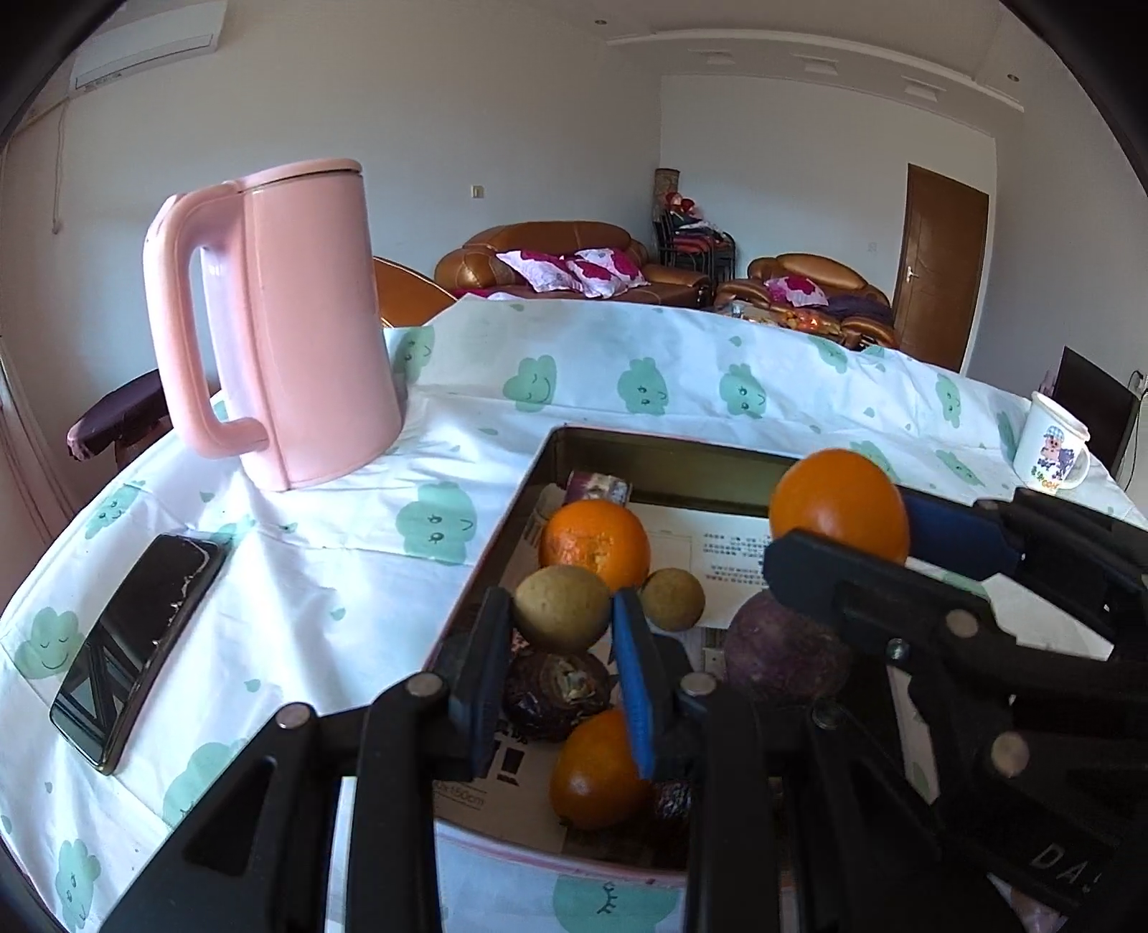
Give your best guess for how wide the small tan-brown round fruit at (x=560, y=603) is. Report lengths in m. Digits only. 0.025
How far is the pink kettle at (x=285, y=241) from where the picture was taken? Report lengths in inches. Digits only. 7.3
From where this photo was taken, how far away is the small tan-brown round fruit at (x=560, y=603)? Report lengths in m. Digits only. 0.109
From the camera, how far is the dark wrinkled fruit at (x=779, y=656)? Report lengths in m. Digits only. 0.123
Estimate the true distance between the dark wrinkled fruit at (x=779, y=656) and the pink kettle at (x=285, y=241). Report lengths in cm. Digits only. 31.0
